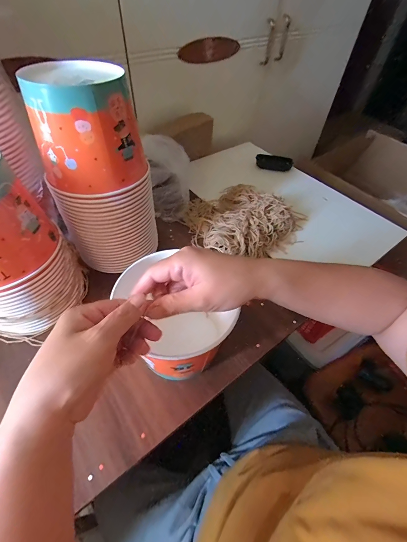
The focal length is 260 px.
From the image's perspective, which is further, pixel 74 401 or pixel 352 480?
pixel 352 480

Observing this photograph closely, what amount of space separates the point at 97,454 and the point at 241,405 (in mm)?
412

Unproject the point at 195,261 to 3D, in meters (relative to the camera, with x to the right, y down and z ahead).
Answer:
(-0.008, -0.009, 0.240)

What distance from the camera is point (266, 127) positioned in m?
1.08

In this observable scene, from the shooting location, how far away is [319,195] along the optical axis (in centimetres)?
75.2

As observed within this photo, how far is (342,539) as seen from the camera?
0.646 feet

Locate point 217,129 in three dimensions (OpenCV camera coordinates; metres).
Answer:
(0.054, -0.554, 1.007)

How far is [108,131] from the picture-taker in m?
0.34

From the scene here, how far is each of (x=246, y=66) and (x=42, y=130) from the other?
2.353 feet

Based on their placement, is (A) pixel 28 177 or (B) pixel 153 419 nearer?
(B) pixel 153 419

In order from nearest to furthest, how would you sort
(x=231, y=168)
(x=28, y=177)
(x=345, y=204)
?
(x=28, y=177) < (x=345, y=204) < (x=231, y=168)

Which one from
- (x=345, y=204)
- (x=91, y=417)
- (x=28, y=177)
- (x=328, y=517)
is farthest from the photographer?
(x=345, y=204)

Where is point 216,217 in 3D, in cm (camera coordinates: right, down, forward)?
(3.1, -12.4, 59.7)

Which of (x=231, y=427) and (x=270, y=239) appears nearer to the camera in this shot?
(x=270, y=239)

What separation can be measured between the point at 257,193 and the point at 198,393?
479 millimetres

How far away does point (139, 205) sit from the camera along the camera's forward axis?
0.47 metres

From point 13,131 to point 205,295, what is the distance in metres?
0.42

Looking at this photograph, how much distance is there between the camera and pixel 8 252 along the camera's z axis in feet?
1.09

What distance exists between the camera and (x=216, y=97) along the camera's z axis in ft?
2.91

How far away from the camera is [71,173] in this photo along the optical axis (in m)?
0.36

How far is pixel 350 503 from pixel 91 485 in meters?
0.28

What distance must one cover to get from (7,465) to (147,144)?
0.58 metres

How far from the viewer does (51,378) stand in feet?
0.58
